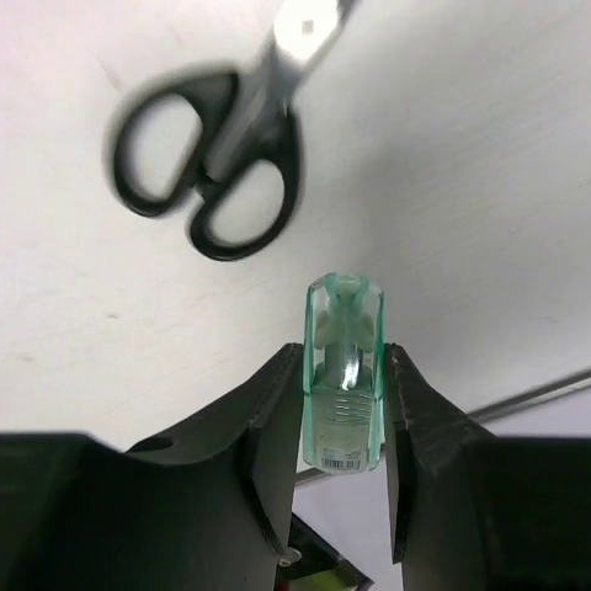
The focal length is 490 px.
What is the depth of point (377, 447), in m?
0.16
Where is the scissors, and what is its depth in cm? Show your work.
Pixel: (243, 110)
Edge pixels: (148, 90), (299, 134)
Apparent span = √((299 - 148)² + (134 - 90)²) = 157 px
Actual span ≈ 5.3 cm
Distance from the camera = focal length × actual span / apparent span = 490 × 5.3 / 157 = 16.5 cm
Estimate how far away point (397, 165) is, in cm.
17.8
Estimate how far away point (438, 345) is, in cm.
22.5
